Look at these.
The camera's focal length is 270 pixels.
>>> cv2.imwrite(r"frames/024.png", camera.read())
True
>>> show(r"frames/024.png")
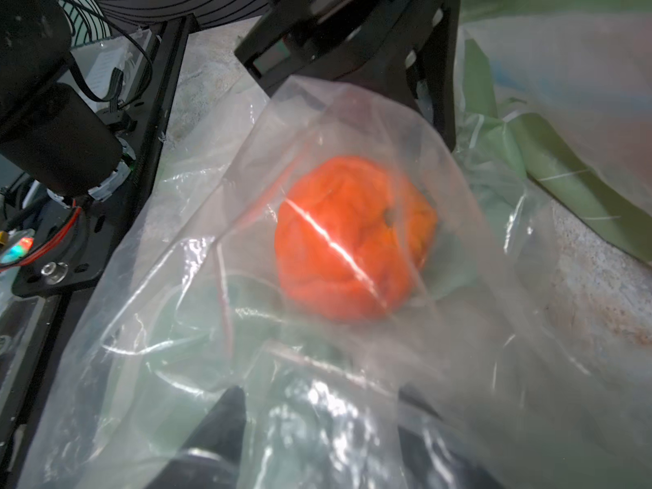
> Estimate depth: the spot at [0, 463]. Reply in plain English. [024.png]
The camera depth at the spot at [0, 463] is 13.8cm.
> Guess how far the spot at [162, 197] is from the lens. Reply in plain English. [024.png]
From where the picture was taken, the spot at [162, 197] is about 21.9cm away.
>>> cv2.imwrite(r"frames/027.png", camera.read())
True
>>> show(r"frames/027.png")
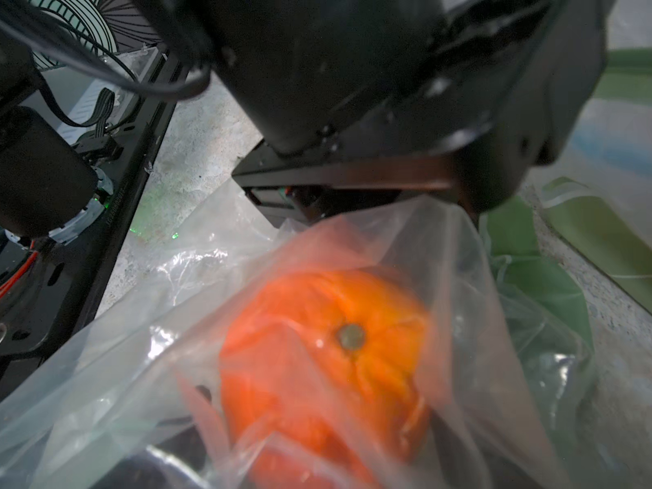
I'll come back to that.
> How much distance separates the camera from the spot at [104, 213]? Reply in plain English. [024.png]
The spot at [104, 213] has a depth from the camera of 20.3cm.
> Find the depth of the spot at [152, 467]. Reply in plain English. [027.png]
The picture puts the spot at [152, 467] at a depth of 6.3cm.
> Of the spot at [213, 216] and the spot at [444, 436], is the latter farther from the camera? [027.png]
Nope.
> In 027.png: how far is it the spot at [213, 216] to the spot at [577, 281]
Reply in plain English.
From the spot at [213, 216] to the spot at [577, 281] it is 21.0cm.
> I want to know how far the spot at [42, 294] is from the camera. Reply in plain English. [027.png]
As far as I can tell, the spot at [42, 294] is 15.7cm from the camera.
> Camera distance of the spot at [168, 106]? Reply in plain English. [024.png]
The spot at [168, 106] has a depth from the camera of 28.3cm.
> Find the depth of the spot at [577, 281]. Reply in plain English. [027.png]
The z-distance from the camera to the spot at [577, 281] is 13.8cm.
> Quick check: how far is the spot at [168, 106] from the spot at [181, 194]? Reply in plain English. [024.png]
The straight-line distance between the spot at [168, 106] and the spot at [181, 194] is 12.8cm.
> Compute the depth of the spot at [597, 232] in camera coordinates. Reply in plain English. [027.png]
In camera coordinates, the spot at [597, 232] has a depth of 14.4cm.
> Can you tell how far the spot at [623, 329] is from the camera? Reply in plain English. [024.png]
The range from the camera to the spot at [623, 329] is 13.6cm.
